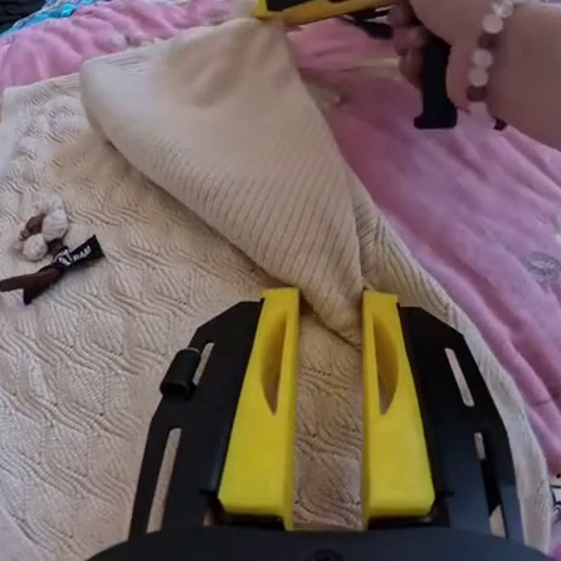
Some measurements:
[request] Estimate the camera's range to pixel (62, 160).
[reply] The image puts pixel (62, 160) at a depth of 259mm.
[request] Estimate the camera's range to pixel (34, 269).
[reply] The image puts pixel (34, 269) at a depth of 205mm.
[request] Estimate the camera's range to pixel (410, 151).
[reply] The image puts pixel (410, 151) at a depth of 267mm.
